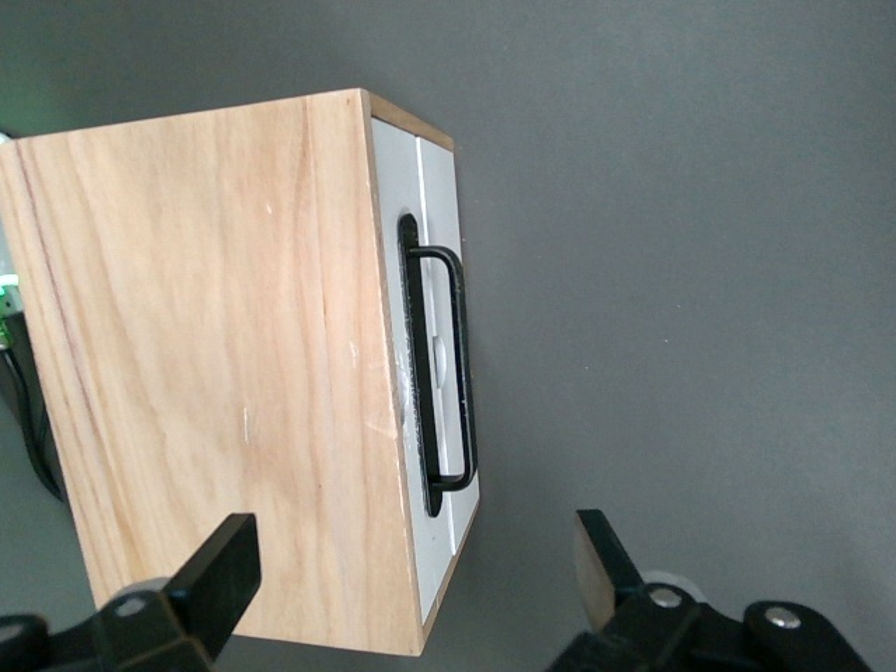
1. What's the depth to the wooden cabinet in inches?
12.7 inches
